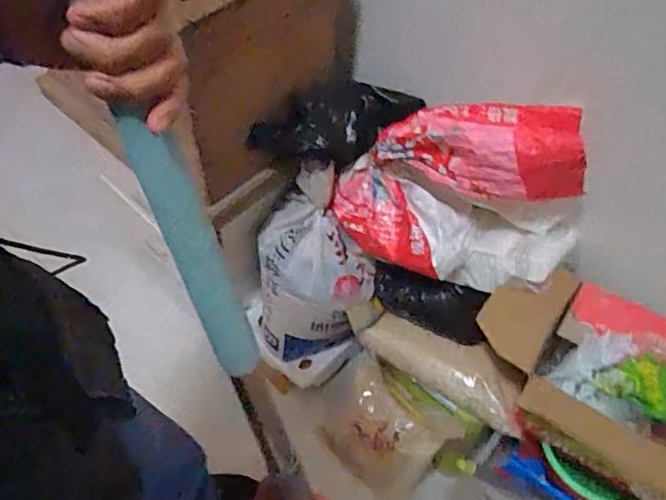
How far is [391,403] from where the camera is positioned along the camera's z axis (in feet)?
3.923

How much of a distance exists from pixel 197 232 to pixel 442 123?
66.4cm

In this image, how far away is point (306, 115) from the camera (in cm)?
99.0

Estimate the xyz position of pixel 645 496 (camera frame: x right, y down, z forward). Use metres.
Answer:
(0.533, 0.420, 0.964)

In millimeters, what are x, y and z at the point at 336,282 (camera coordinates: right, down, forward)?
(7, 66, 1141)

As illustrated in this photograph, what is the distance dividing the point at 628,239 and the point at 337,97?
63.8 centimetres

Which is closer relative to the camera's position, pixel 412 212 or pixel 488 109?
pixel 488 109

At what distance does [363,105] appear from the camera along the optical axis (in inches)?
41.14

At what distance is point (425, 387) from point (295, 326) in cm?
31.3

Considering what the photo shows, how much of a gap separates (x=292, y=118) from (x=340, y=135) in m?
0.089

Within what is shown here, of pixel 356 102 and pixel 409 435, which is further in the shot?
pixel 409 435

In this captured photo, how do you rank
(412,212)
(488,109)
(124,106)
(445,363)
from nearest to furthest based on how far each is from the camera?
(124,106) < (488,109) < (412,212) < (445,363)

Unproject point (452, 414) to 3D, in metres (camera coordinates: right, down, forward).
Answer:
(0.240, 0.329, 1.134)

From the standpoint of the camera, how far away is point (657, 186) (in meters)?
1.008

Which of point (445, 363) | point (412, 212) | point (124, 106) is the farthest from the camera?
point (445, 363)

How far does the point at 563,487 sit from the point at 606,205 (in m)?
0.565

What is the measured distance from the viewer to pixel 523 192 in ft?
2.770

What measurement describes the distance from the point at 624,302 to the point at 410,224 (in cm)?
38.6

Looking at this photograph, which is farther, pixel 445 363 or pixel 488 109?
pixel 445 363

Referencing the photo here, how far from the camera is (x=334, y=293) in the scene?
45.00 inches

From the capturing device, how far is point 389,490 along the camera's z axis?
1240mm

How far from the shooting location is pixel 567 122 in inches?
32.89

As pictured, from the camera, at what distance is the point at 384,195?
1037 mm
